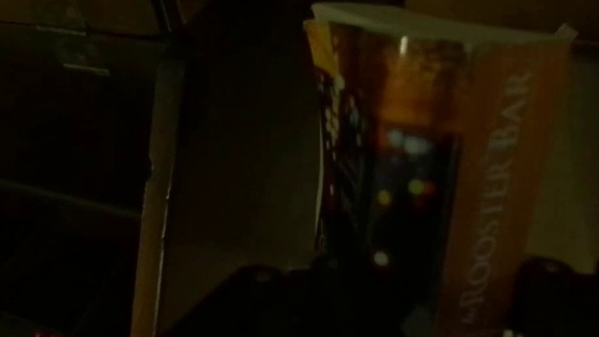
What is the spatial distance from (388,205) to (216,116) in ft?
0.845

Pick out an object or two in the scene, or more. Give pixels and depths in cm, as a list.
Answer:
- book (440, 158): 11.0 cm

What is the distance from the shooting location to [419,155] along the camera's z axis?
112 millimetres

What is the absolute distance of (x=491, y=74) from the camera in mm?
102

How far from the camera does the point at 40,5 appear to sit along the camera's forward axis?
33.4 centimetres

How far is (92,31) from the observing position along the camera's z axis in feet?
1.098

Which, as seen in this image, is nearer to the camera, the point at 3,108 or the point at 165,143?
the point at 165,143

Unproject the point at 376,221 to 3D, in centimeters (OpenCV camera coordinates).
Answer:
(2.0, 1.4, 12.3)

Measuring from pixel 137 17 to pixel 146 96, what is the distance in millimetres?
71

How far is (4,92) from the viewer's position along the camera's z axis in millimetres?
430

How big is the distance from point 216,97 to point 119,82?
0.077 meters

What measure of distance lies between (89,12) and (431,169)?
0.950 feet

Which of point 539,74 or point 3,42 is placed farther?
point 3,42

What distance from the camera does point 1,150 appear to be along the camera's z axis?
0.512 metres

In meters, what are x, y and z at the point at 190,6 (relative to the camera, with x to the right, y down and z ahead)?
(-0.068, -0.102, 0.306)

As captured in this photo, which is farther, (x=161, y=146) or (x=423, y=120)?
(x=161, y=146)

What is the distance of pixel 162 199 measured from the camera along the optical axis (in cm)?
31.0

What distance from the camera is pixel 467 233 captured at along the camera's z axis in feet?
0.378
